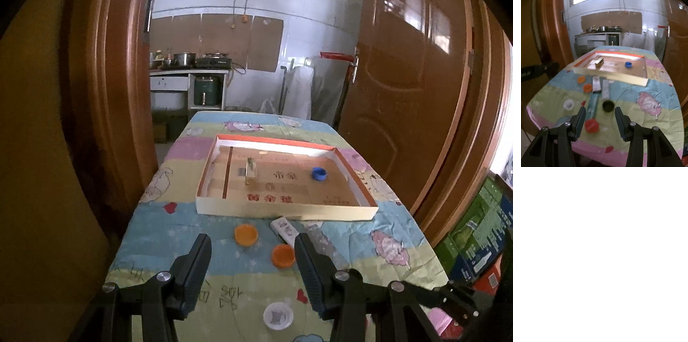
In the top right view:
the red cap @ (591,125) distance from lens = 14.1 cm
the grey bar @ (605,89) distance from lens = 21.8 cm
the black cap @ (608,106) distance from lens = 18.8 cm
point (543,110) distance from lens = 18.7 cm
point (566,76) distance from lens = 32.0 cm
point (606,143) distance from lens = 12.5 cm
